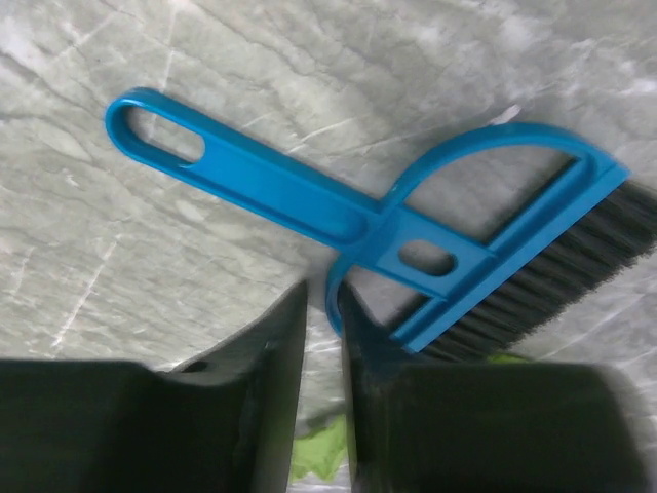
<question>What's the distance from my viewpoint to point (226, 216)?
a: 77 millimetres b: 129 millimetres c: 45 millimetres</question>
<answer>b</answer>
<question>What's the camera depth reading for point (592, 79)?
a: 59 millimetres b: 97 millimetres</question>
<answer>b</answer>
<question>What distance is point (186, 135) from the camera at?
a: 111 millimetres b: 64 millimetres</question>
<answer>a</answer>
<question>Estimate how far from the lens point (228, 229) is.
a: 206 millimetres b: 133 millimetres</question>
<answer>b</answer>
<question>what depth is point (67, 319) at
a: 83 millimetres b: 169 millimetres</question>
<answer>b</answer>
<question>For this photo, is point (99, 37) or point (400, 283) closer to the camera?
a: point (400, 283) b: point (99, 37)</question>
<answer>b</answer>
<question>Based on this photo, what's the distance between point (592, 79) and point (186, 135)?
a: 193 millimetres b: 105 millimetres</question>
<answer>b</answer>
